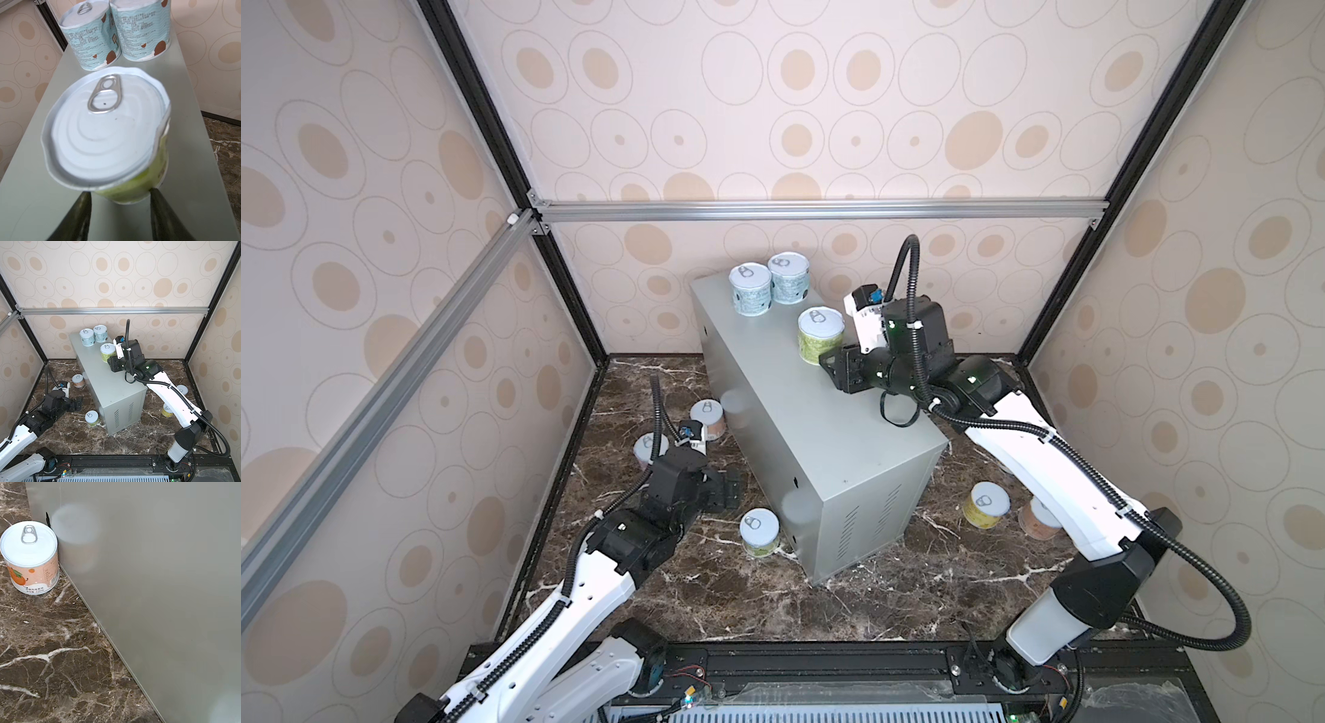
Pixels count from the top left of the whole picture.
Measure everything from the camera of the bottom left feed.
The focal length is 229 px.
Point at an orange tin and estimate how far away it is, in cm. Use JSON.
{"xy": [29, 555], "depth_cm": 29.7}
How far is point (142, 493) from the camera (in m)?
0.147
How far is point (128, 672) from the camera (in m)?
0.304
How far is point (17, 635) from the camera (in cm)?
31.3
